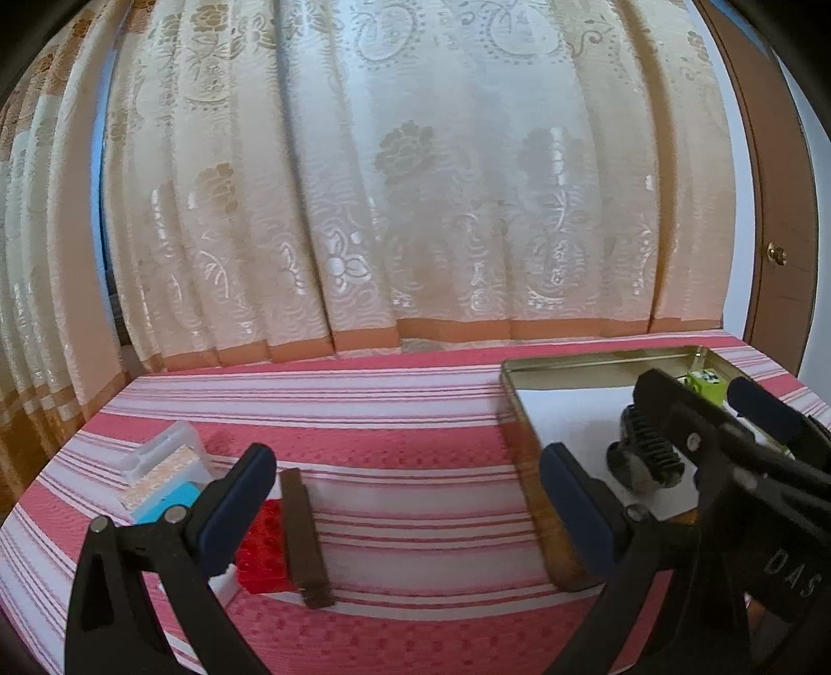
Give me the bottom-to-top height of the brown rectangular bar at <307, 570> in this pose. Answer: 2.5 cm.
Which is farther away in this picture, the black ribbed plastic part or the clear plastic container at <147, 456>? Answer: The clear plastic container.
